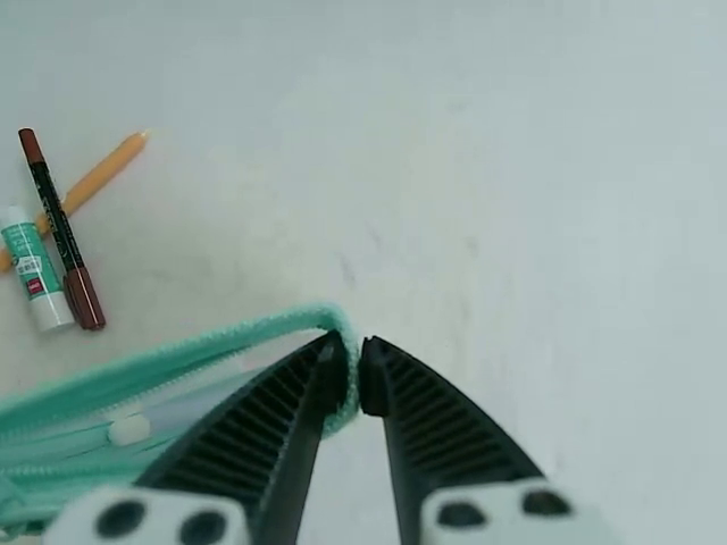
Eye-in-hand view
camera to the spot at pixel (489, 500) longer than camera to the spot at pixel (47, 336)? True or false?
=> false
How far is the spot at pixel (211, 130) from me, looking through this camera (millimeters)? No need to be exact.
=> about 353 millimeters
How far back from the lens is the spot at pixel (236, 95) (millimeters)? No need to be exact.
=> about 357 millimeters
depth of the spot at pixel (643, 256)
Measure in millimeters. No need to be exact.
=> about 340 millimeters
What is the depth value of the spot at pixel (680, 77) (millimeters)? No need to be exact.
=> about 361 millimeters
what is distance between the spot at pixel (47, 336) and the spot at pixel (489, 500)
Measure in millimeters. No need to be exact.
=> about 336 millimeters
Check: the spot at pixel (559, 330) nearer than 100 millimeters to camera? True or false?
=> false
